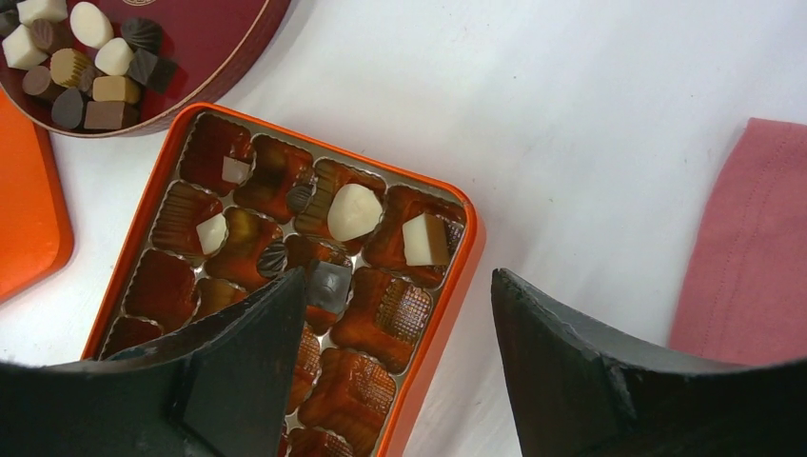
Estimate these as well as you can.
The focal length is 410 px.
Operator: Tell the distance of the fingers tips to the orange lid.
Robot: approximately 0.345 m
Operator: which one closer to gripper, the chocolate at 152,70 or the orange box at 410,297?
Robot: the orange box
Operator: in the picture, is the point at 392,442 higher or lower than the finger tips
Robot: lower
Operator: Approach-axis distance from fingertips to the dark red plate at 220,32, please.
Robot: approximately 0.219 m
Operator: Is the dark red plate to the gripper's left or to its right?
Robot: left
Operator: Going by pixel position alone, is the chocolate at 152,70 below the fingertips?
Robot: no
